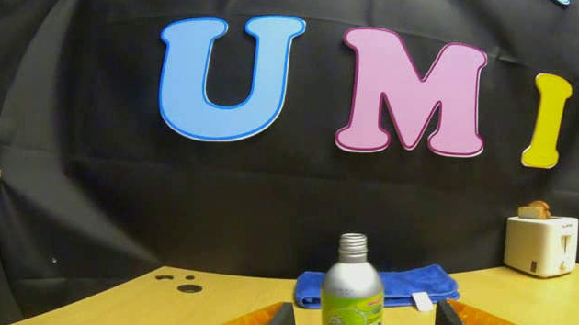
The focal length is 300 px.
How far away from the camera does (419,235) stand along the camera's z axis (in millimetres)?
545

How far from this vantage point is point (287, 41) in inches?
22.23

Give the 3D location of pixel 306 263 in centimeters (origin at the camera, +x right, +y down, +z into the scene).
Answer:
(2.7, 23.0, 56.5)

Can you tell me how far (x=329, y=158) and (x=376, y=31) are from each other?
1.083 feet

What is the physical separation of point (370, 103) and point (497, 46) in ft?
1.270

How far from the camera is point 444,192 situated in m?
0.543

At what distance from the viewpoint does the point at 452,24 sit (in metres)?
0.543

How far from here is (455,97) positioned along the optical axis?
0.535 m

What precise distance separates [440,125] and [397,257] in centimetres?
32.8

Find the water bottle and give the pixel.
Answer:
(352, 310)

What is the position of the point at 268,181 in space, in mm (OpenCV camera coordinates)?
(-41, 41, 573)

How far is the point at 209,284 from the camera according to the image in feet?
1.779

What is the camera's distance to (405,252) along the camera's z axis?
1.788ft

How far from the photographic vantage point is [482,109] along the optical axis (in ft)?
1.763

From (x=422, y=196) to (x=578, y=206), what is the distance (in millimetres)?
488
